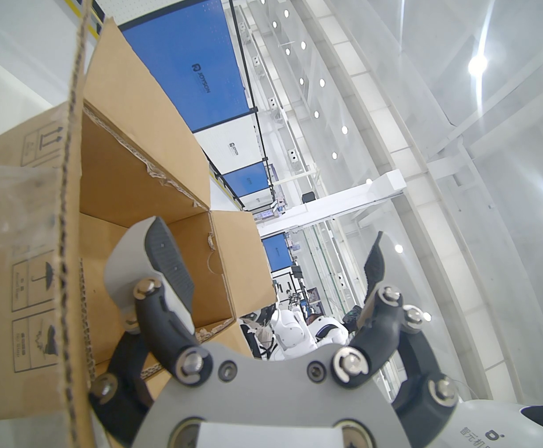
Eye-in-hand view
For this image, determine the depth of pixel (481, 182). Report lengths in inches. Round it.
150 in from the camera.

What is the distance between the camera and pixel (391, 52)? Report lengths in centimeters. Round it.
It's 446 cm away.

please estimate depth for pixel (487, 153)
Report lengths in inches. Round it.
Its depth is about 140 in.

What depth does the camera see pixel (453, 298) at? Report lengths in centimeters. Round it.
The camera is 421 cm from pixel (453, 298).

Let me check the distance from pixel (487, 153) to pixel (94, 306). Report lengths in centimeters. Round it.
Best guess: 551 cm.

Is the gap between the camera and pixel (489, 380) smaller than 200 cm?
no

